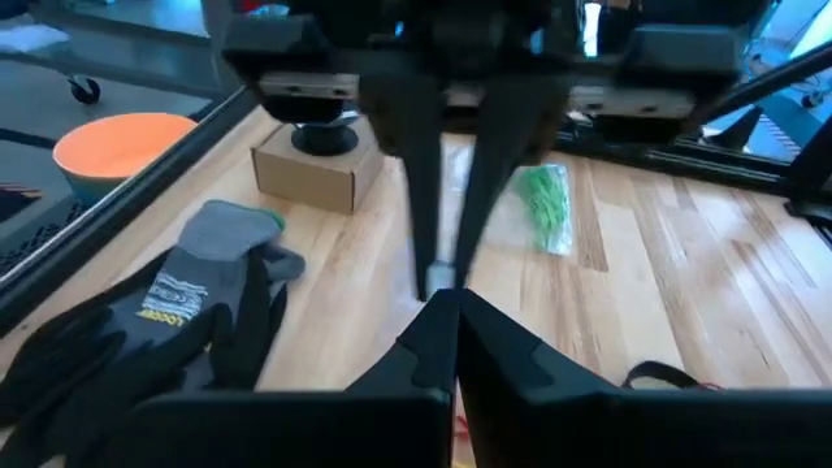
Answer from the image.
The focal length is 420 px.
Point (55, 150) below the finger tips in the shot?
No.
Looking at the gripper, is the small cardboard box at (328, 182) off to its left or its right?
Left.
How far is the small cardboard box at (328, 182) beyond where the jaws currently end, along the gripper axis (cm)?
Roughly 30.3 centimeters.
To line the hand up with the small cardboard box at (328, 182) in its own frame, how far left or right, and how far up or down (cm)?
Left 9.9 centimeters and down 3.3 centimeters.
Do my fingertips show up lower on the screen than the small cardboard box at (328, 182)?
Yes.
